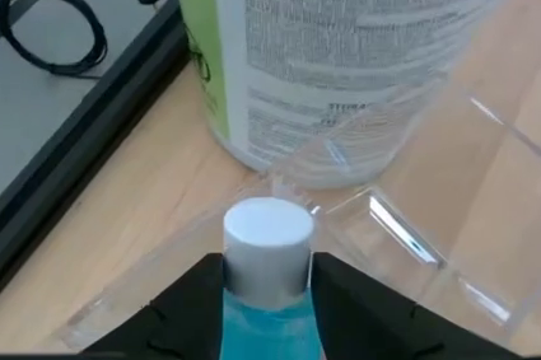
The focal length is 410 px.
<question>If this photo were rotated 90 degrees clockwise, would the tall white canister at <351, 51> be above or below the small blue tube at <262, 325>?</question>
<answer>Below.</answer>
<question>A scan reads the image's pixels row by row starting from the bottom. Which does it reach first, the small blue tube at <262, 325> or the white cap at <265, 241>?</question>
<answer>The small blue tube.</answer>
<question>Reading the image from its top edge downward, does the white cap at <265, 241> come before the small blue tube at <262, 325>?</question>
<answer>Yes.</answer>
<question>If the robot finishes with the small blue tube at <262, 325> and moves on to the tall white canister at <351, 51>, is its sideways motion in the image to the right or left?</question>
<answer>Right.</answer>
